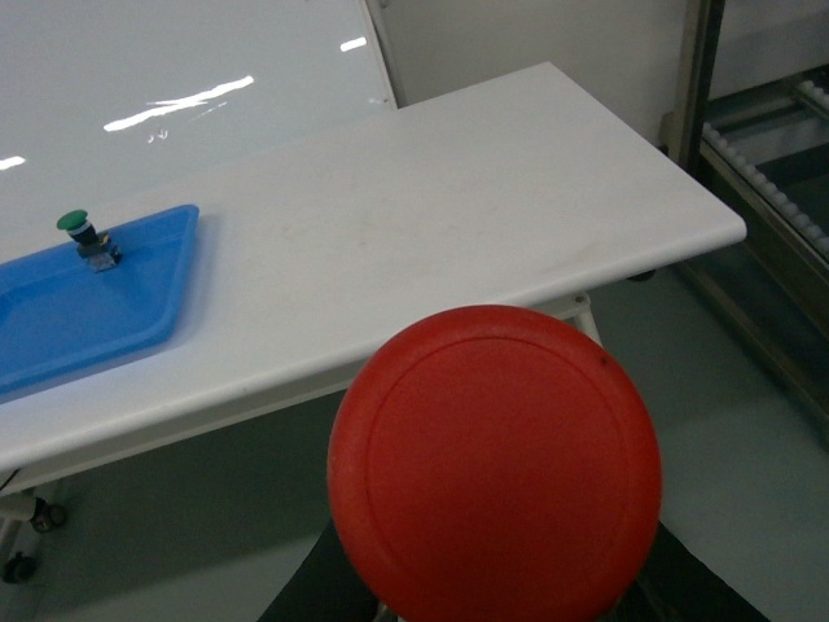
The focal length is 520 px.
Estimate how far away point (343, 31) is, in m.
0.789
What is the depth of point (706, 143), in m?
1.233
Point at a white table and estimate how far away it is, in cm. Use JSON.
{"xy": [428, 209], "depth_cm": 60.4}
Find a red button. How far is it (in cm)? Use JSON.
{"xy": [494, 468], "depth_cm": 6.0}
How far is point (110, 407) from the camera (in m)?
0.484
